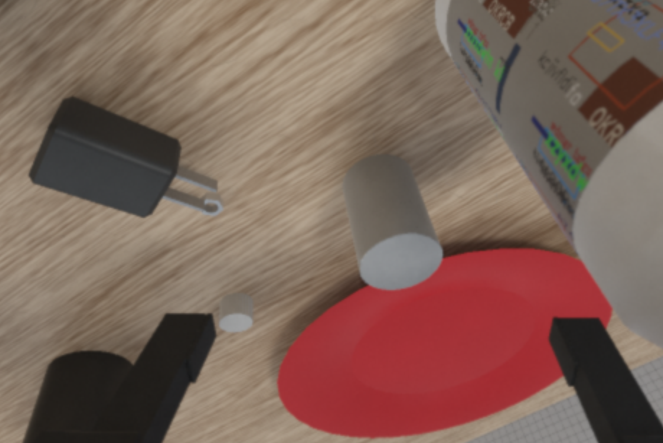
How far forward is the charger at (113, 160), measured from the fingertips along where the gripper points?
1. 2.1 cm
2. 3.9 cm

2.

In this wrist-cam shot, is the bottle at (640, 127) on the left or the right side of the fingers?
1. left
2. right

2.

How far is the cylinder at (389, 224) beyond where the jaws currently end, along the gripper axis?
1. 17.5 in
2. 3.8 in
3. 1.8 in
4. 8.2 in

3.

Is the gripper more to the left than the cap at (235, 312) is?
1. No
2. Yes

1.

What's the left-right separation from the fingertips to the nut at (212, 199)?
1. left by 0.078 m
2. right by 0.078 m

1.

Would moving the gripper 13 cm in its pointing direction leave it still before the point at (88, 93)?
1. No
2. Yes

1.

